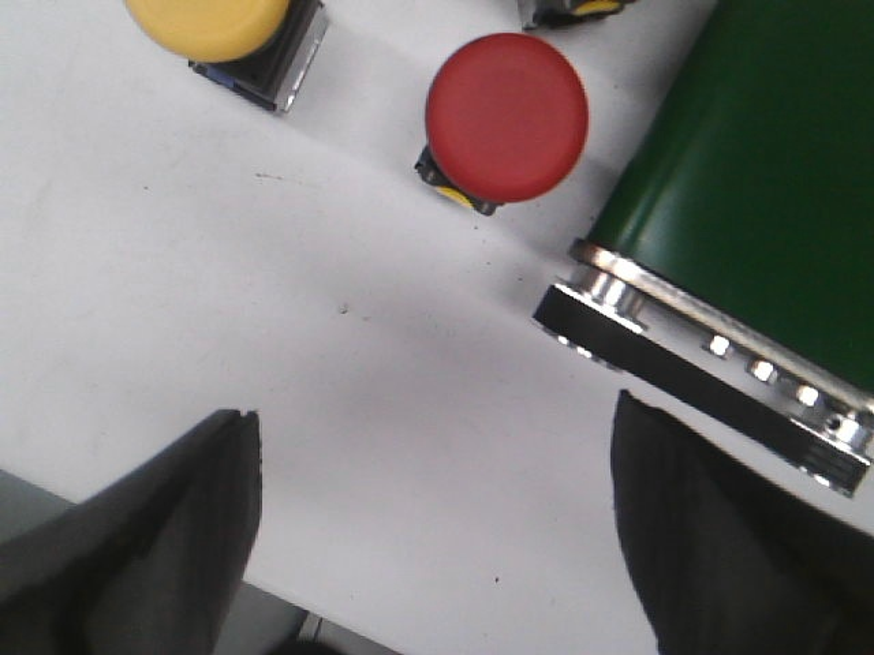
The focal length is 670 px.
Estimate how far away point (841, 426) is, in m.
0.183
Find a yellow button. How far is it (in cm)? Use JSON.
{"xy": [205, 30], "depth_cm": 15.0}
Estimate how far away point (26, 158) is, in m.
0.223
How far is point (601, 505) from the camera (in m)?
0.248
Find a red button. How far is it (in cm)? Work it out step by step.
Position in the image: (508, 108)
Edge pixels: (507, 34), (507, 201)
Size in the image = 201 − 34 = 167 px
Actual size ≈ 3.8 cm
Distance = focal length × actual size / size in the image = 670 × 3.8 / 167 = 15.2 cm
